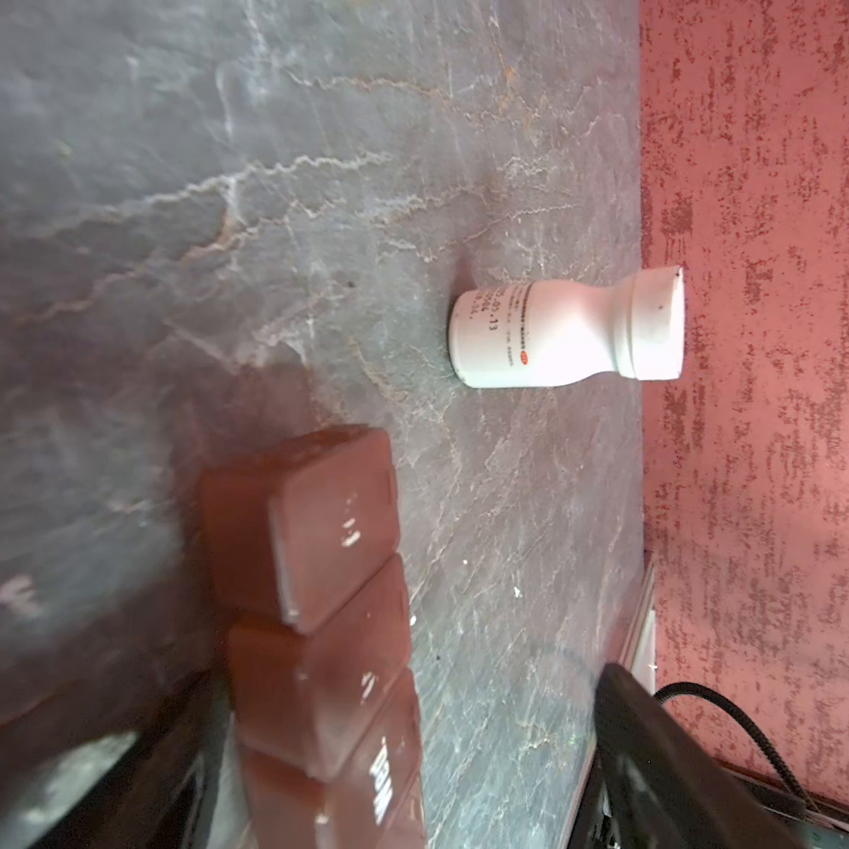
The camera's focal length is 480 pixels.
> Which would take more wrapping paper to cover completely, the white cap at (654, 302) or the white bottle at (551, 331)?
the white bottle
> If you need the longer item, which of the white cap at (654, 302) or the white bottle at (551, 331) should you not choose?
the white cap
